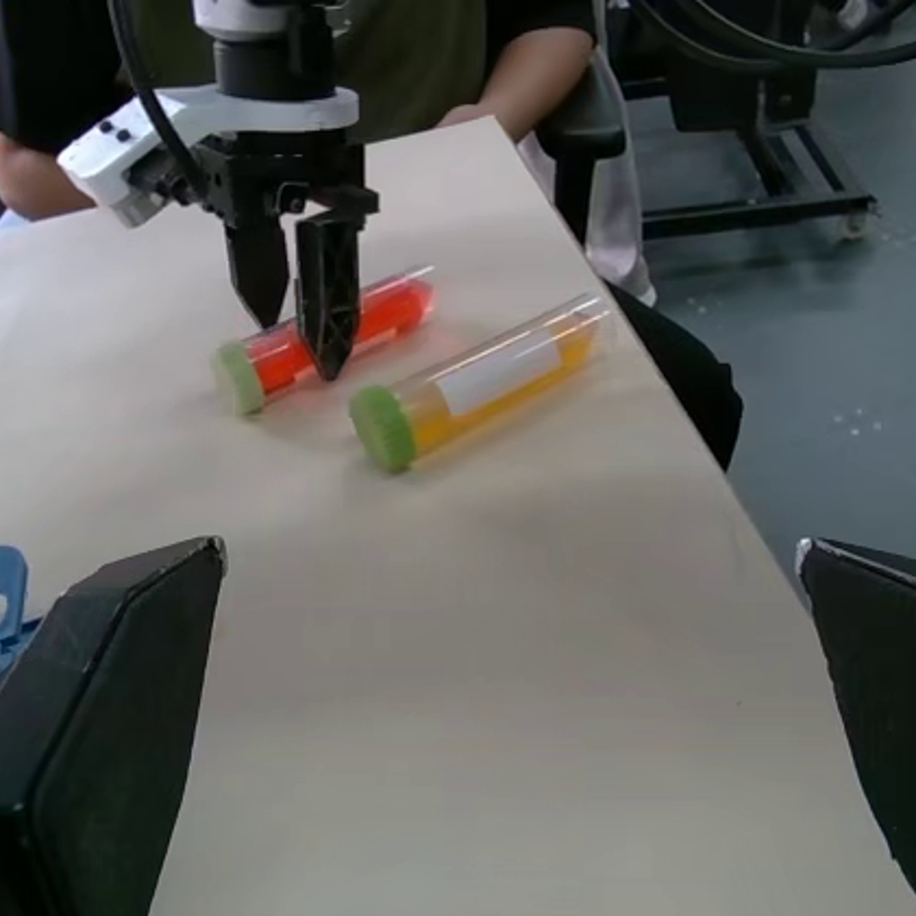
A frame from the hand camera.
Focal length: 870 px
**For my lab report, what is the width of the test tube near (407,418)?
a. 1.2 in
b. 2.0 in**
a. 1.2 in

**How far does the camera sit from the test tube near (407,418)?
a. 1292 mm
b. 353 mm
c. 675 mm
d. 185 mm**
b. 353 mm

